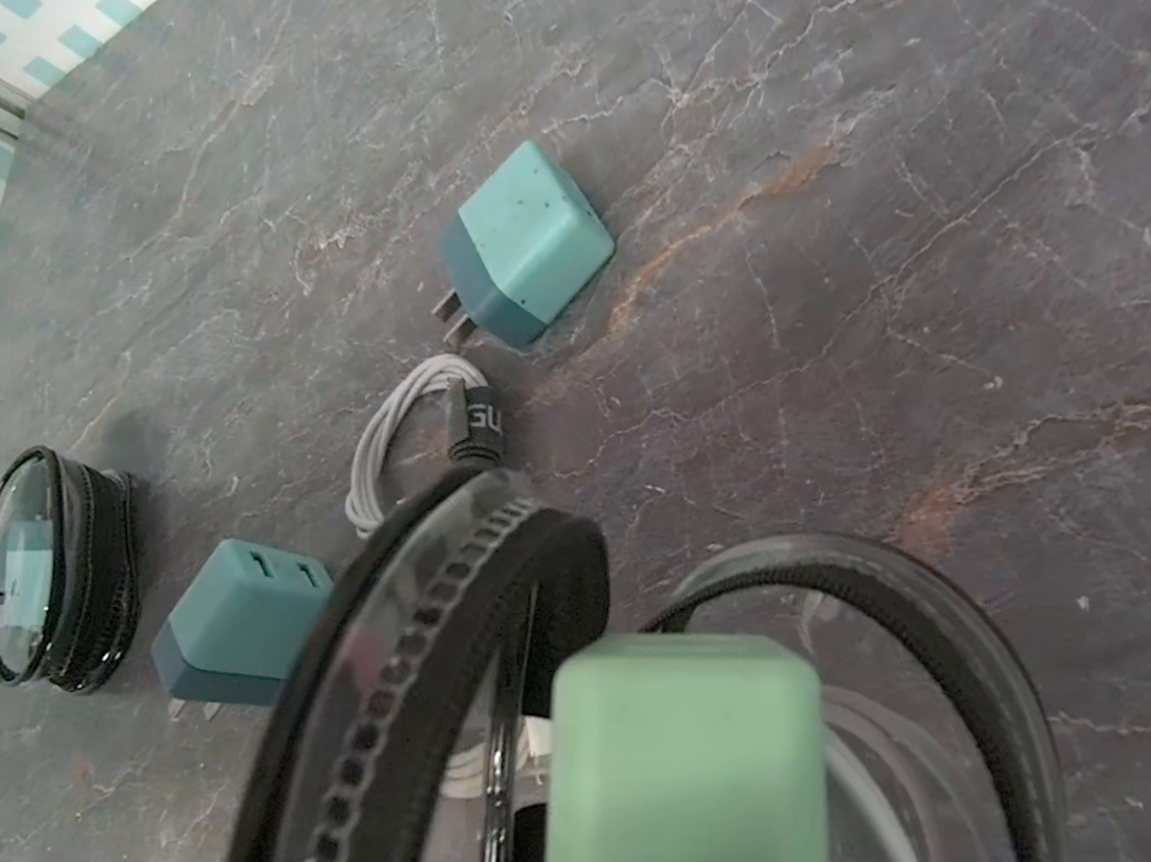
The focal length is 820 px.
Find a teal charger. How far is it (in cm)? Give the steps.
Location: (529, 245)
Endpoints: (458, 315), (579, 189)
Span in the image = √((579 − 458)² + (315 − 189)²) = 175 px
Real span ≈ 5.1 cm
Depth = focal length × real span ÷ span in the image = 820 × 5.1 ÷ 175 = 23.9 cm
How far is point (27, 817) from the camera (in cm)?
38.0
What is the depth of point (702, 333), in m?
0.23
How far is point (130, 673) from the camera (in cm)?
36.2
